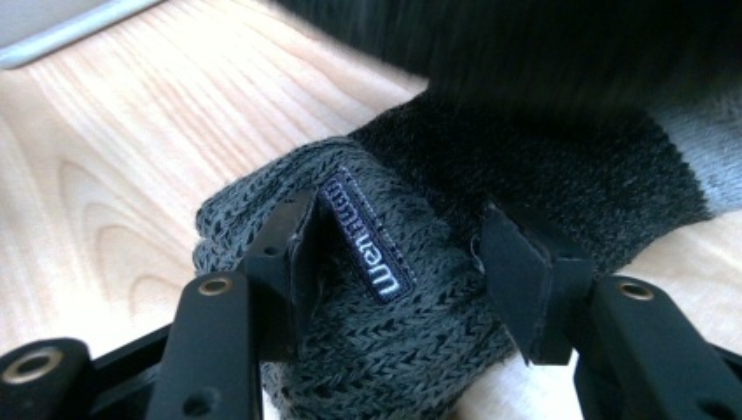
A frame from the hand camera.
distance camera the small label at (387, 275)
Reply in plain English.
Relative to the camera, the small label at (387, 275) sits at a depth of 9.2 centimeters.
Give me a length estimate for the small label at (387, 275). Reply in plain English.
In real life, the small label at (387, 275) is about 3.7 centimeters long.
